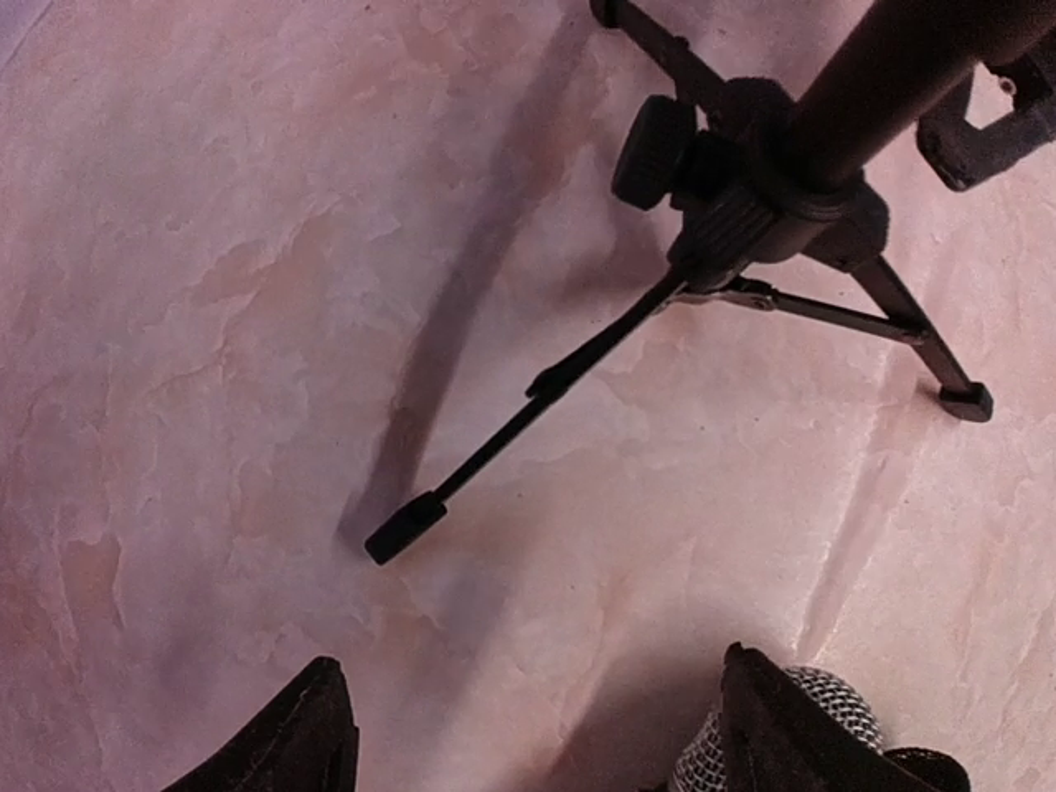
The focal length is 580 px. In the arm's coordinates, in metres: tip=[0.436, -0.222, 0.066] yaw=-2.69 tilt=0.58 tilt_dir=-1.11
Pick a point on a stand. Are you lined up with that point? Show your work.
Stand: pixel (768, 188)
Spot straight below the gripper: (536, 612)
Error right in the picture ≈ 0.038 m
Error up in the picture ≈ 0.081 m
Picture right, in the arm's axes = (cos(yaw), sin(yaw)) = (cos(-2.69), sin(-2.69)) = (-0.900, -0.436)
Picture up, in the arm's axes = (-sin(yaw), cos(yaw)) = (0.436, -0.900)
Move = error right × picture right + error up × picture up = 0.038 × (-0.900, -0.436) + 0.081 × (0.436, -0.900) = (0.001, -0.089) m
New position = tip + move = (0.436, -0.222) + (0.001, -0.089) = (0.437, -0.311) m
Distance to move = √(0.001² + (-0.089)²) = 0.089 m
Lined up (within 0.02 m)? 0.089 ≥ 0.02, so no
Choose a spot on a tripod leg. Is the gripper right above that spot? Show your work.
Tripod leg: pixel (966, 400)
Spot straight below the gripper: (536, 612)
Error right in the picture ≈ 0.135 m
Error up in the picture ≈ 0.054 m
Picture right, in the arm's axes = (cos(yaw), sin(yaw)) = (cos(-2.69), sin(-2.69)) = (-0.900, -0.436)
Picture up, in the arm's axes = (-sin(yaw), cos(yaw)) = (0.436, -0.900)
Move = error right × picture right + error up × picture up = 0.135 × (-0.900, -0.436) + 0.054 × (0.436, -0.900) = (-0.098, -0.107) m
New position = tip + move = (0.436, -0.222) + (-0.098, -0.107) = (0.338, -0.329) m
Distance to move = √((-0.098)² + (-0.107)²) = 0.145 m
Lined up (within 0.02 m)? 0.145 ≥ 0.02, so no
